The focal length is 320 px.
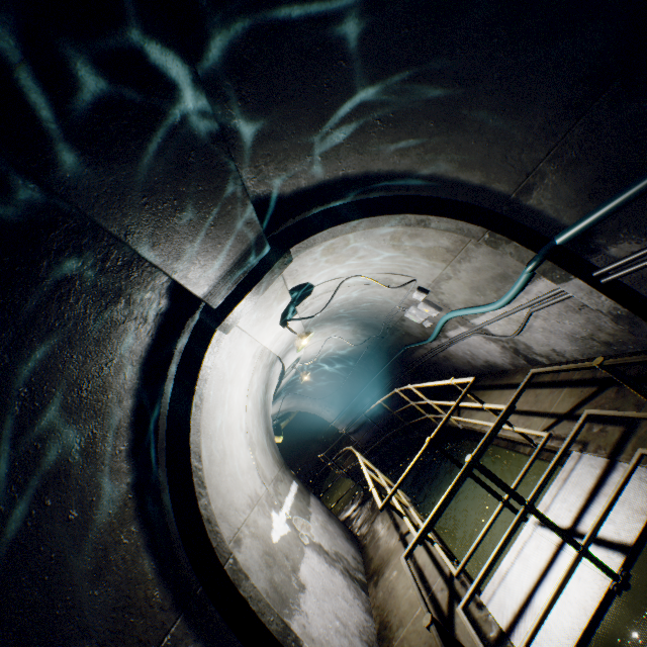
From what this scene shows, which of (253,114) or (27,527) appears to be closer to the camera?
(27,527)

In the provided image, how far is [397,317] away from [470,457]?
17.8 ft

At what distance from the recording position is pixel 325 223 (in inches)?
130

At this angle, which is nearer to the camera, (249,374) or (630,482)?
(630,482)

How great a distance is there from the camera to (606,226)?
9.04 feet

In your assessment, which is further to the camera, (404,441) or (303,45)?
(404,441)

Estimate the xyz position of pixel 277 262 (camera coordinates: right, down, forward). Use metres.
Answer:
(-0.46, -0.61, 3.22)

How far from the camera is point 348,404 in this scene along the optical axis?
12.3 metres

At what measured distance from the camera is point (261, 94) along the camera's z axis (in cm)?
188

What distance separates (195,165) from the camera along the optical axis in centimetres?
179

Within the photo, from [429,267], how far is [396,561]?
4577mm

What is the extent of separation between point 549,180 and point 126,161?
307cm

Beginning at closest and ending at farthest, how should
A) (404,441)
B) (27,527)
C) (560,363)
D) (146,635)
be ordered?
(27,527), (146,635), (560,363), (404,441)

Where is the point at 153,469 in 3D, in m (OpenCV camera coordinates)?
(-1.39, 1.19, 2.64)

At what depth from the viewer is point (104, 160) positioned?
1.38m

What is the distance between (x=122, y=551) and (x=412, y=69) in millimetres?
3602

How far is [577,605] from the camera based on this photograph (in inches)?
95.5

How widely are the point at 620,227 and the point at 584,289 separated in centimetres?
68

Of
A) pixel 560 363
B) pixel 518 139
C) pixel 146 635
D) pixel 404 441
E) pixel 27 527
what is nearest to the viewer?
pixel 27 527

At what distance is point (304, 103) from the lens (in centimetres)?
208

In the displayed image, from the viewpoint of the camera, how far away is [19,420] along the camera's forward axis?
60.8 inches

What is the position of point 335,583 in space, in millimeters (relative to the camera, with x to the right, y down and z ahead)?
(164, 3662, 4551)

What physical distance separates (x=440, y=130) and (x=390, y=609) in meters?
5.62
